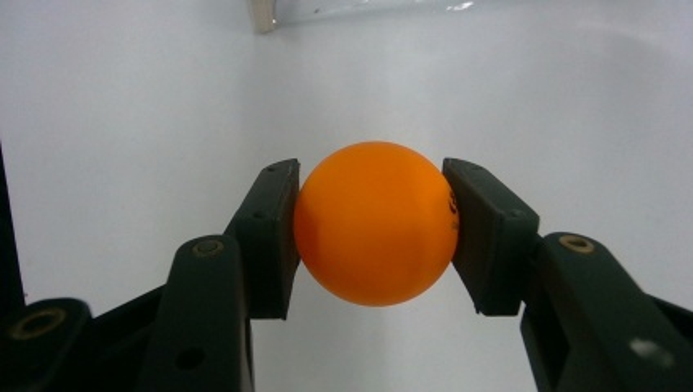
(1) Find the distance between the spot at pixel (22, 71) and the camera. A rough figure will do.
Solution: 0.21 meters
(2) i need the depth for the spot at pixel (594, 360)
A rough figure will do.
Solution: 0.05 meters
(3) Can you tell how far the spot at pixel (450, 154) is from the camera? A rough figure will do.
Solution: 0.20 meters
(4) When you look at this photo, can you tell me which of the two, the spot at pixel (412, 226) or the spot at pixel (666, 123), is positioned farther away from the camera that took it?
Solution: the spot at pixel (666, 123)
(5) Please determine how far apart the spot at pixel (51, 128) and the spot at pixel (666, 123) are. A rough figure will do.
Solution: 0.34 meters
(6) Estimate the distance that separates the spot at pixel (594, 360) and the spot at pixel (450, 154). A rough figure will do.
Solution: 0.15 meters
